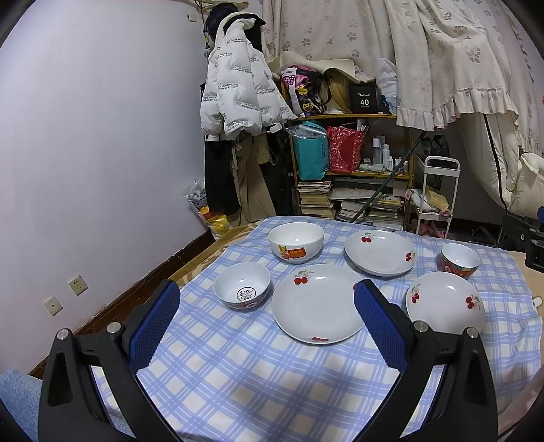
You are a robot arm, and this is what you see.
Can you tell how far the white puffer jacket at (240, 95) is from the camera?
0.815 metres.
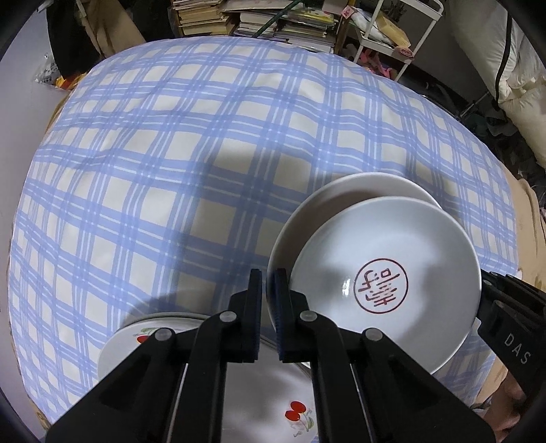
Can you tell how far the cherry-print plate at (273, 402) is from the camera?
0.123 metres.
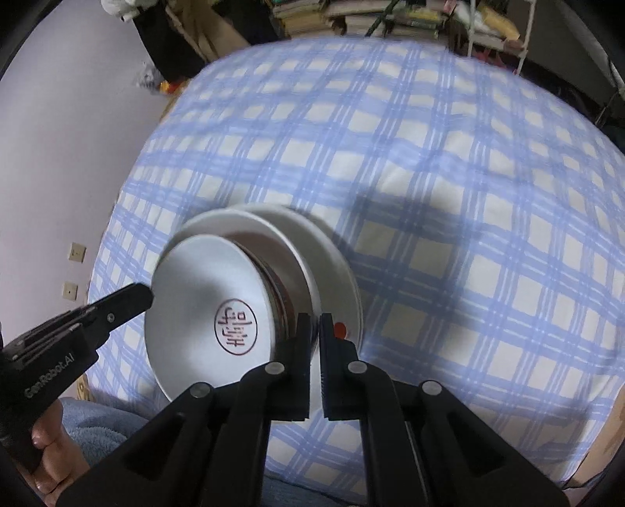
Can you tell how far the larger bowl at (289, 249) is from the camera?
0.134 metres.
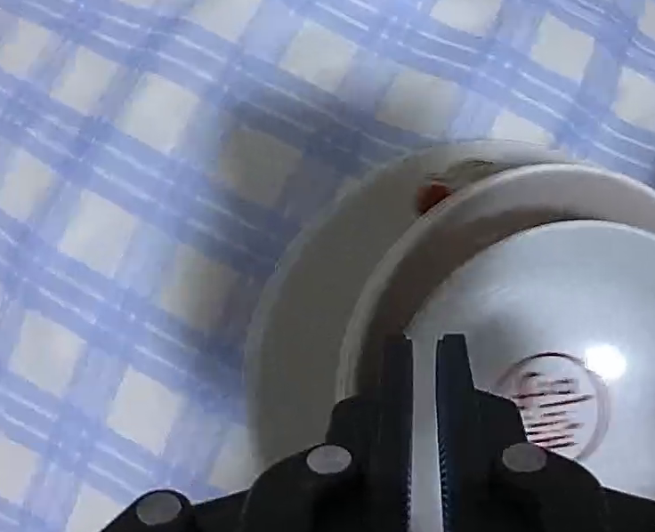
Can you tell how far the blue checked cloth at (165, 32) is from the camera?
0.232 metres.
